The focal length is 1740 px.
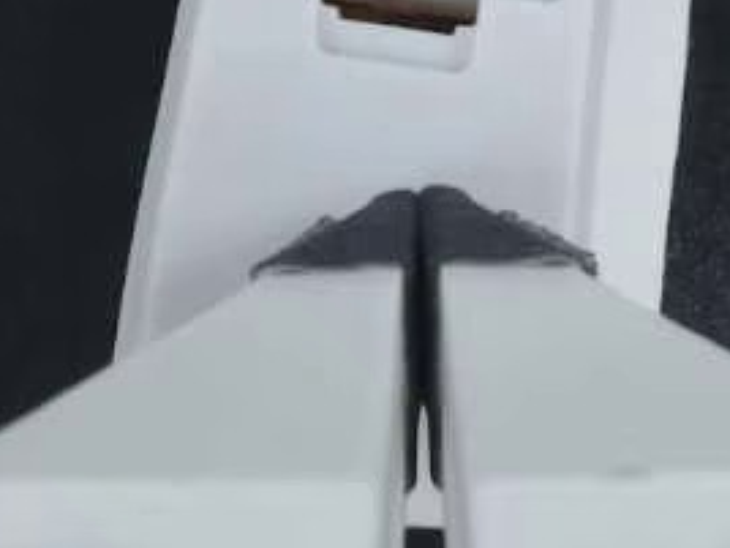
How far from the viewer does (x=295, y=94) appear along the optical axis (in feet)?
0.564

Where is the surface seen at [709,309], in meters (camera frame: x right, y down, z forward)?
(0.040, 0.004, 0.204)

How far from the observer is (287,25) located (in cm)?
17.3

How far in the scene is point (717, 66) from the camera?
0.205 meters

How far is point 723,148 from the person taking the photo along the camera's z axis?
0.205 meters

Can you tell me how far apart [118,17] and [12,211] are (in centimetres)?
2.6

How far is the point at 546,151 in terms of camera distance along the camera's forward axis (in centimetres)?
17.3

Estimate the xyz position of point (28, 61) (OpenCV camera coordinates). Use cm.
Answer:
(-3.9, -2.5, 20.4)

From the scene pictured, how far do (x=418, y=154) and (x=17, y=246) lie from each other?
0.186 ft

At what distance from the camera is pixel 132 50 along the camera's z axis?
8.05 inches

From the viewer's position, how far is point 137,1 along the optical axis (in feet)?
0.671

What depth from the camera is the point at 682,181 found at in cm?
20.5

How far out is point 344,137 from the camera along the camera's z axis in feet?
0.559

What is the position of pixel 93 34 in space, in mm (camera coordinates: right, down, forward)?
(-32, -28, 204)
